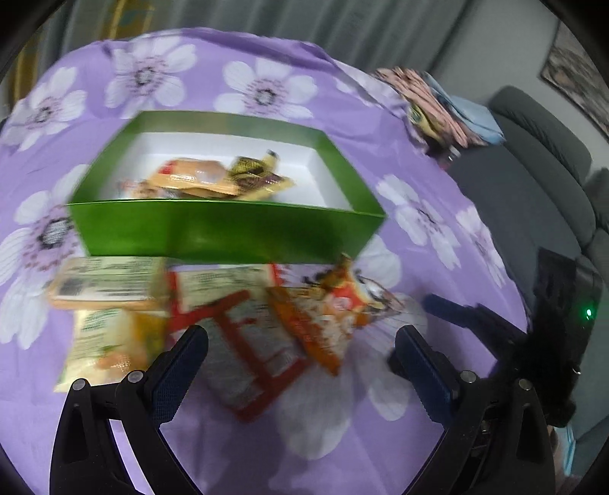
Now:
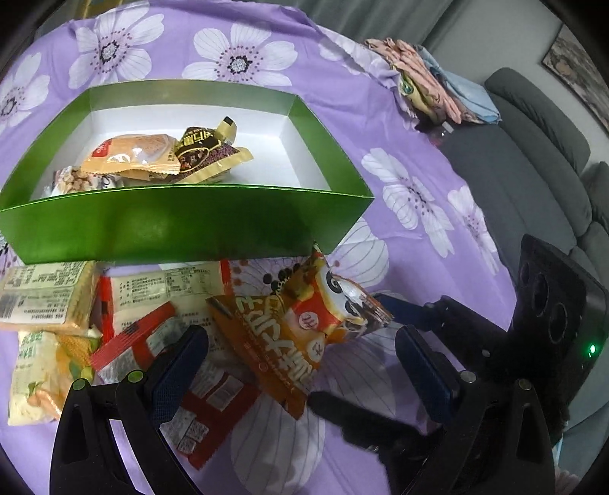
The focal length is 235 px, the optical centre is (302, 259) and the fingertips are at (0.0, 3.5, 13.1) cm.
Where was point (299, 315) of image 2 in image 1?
[334, 299]
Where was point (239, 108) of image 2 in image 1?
[273, 140]
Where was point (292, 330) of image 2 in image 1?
[330, 309]
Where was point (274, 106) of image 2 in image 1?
[302, 140]
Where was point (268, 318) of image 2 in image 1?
[313, 300]
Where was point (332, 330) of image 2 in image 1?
[360, 311]
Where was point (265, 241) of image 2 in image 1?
[303, 250]
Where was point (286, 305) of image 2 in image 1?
[324, 292]
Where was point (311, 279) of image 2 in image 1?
[342, 274]
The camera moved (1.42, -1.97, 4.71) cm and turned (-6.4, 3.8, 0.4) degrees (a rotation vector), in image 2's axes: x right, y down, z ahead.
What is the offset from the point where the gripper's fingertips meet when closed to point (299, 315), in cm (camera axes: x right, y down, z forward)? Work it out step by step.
Match in image 1: (334, 299)
Lens distortion: small
Corrected for the turn = (334, 299) rotated by (6.4, -3.8, -0.4) degrees = (318, 272)
Disparity in y = 272 − 315 = -43 px
Pixels from centre = 272 − 259 = 13 px
Depth = (focal length × move down − pixels from centre × move ahead) ÷ disparity = (235 × (-1.97) − 13 × 4.71) ÷ (-43) = (-462.95 − 61.23) ÷ (-43) = -524.18 ÷ (-43) = 12.2 cm
Right of the camera = (x − centre x) × depth ÷ focal length = (299 − 302) × 12.2 ÷ 235 = -0.2 cm
Down from the camera = (y − centre y) × depth ÷ focal length = (315 − 259) × 12.2 ÷ 235 = 2.9 cm
Offset = (right, down, depth) − fingertips = (-0.2, 2.9, 12.2) − (0.0, 3.5, 13.1) = (-0.2, -0.6, -0.9) cm
Between the fingers? yes
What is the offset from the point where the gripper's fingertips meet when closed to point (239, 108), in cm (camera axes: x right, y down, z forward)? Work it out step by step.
Match in image 1: (273, 140)
Lens distortion: too large to triangulate
Depth ≈ 23.5 cm
Right of the camera ≈ -7.6 cm
Down from the camera ≈ -18.5 cm
Offset = (right, down, depth) − fingertips = (-7.6, -18.5, 23.5) − (0.0, 3.5, 13.1) = (-7.6, -22.0, 10.4) cm
Between the fingers? no
